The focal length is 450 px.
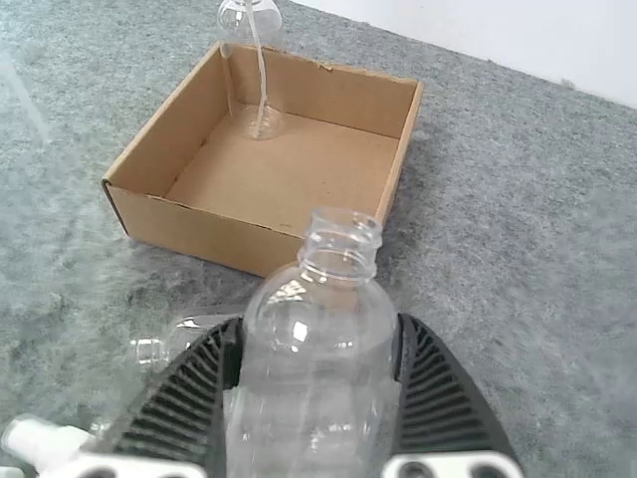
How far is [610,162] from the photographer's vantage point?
0.301m

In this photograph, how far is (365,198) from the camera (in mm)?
291

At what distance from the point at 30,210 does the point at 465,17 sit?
0.365 meters

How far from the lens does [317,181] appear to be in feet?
0.981

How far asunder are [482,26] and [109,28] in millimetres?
321

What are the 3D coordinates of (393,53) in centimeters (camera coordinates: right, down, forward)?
(6.5, -15.1, 37.1)

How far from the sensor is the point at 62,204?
0.300 meters

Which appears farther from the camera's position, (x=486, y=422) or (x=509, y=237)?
(x=509, y=237)

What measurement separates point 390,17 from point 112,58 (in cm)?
24.4

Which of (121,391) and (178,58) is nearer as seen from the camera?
(121,391)

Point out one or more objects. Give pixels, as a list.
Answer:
- clear open bottle (323, 283)

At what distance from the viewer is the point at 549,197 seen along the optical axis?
285 millimetres

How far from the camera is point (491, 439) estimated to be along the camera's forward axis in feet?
0.268

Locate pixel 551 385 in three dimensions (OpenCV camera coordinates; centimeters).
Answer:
(12.0, 7.5, 22.8)

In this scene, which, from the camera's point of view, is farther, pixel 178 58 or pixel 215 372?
pixel 178 58

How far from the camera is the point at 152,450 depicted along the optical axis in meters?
0.081

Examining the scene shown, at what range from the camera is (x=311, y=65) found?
295 millimetres

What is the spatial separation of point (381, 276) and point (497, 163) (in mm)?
116
